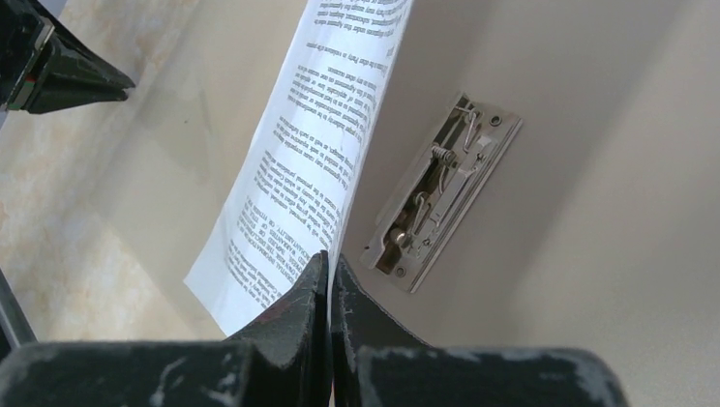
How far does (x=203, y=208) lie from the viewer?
28.7 centimetres

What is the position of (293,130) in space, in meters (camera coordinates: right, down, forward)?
(-0.035, -0.039, 0.219)

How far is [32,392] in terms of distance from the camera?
0.030 metres

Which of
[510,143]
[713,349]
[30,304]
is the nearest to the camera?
[713,349]

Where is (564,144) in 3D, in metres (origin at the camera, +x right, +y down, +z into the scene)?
(0.092, -0.027, 0.192)

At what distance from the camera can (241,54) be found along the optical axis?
1.011 feet

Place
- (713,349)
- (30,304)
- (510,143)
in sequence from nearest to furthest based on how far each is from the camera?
(713,349), (510,143), (30,304)

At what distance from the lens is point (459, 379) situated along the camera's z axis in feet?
0.107

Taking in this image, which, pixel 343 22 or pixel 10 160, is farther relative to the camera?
pixel 10 160

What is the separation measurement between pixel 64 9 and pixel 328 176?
1.606 feet

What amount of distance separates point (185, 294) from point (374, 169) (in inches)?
6.11

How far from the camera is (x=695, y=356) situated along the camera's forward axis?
15.4 centimetres

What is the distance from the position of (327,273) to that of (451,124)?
0.127 meters

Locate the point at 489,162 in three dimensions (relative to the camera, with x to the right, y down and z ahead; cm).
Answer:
(6.2, -2.0, 20.5)

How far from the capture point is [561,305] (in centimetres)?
17.7

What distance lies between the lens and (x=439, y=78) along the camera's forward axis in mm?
228

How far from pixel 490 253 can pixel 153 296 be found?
232 mm

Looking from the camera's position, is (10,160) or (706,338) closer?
(706,338)

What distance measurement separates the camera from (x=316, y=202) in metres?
0.196

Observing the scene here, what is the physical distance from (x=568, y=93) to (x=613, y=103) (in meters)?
0.019

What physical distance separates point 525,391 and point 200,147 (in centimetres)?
30.7

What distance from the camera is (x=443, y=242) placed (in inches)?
8.09

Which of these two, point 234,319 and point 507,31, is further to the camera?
point 234,319
